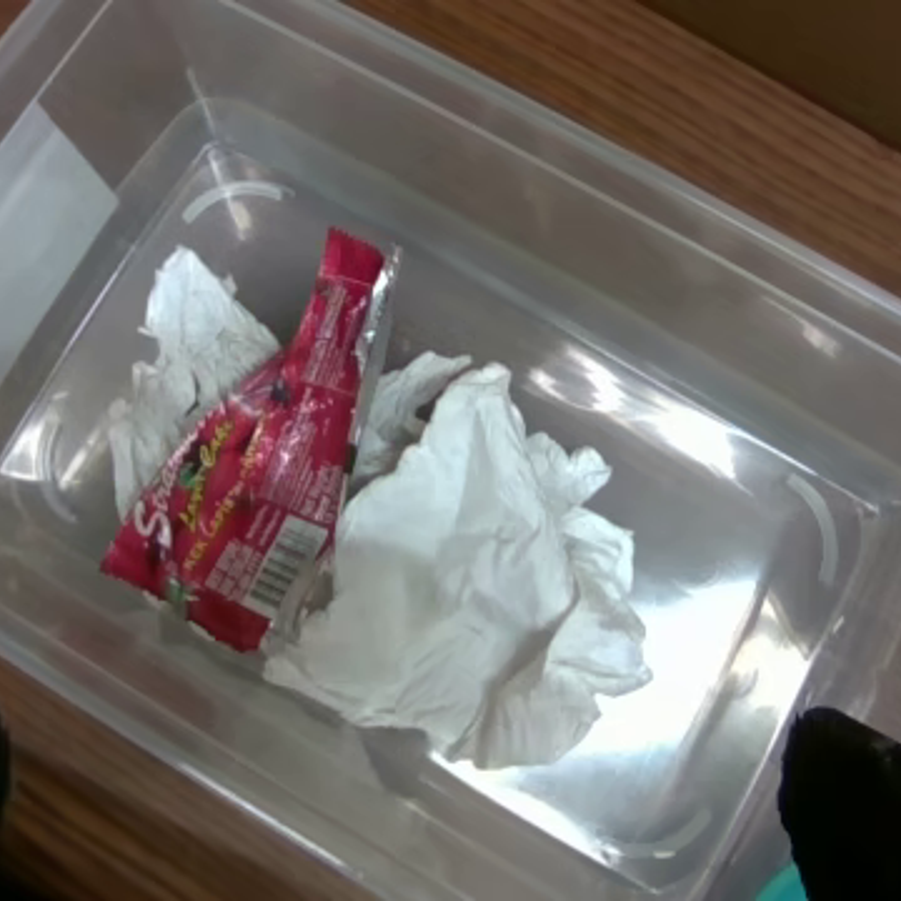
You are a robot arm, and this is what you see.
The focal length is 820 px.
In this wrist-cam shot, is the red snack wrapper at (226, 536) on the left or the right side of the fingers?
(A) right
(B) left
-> (B) left
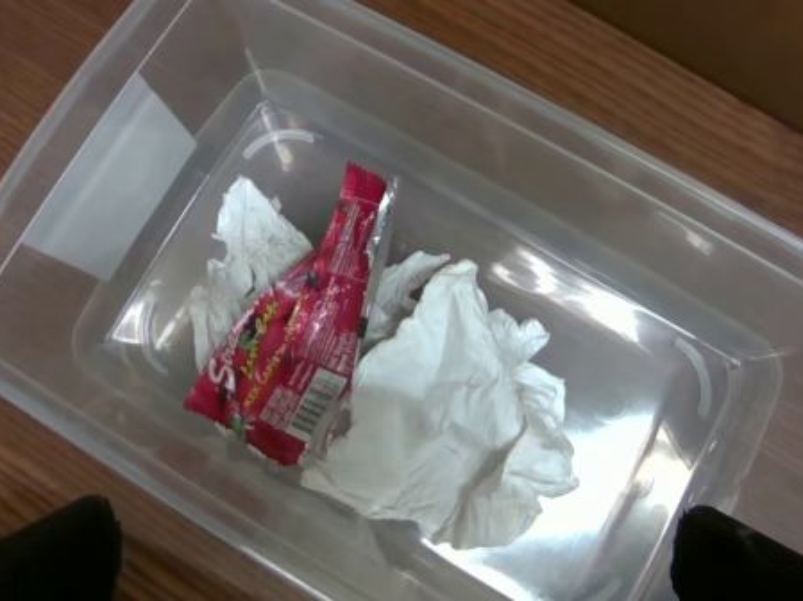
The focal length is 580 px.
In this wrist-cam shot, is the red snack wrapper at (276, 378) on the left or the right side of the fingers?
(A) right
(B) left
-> (B) left
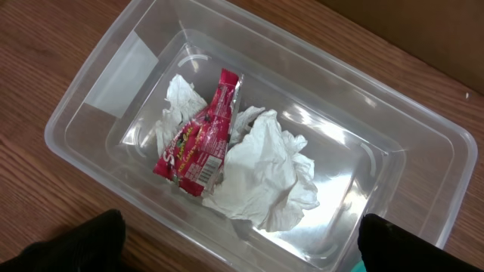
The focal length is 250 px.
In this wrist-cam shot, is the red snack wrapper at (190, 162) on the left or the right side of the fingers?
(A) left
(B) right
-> (A) left
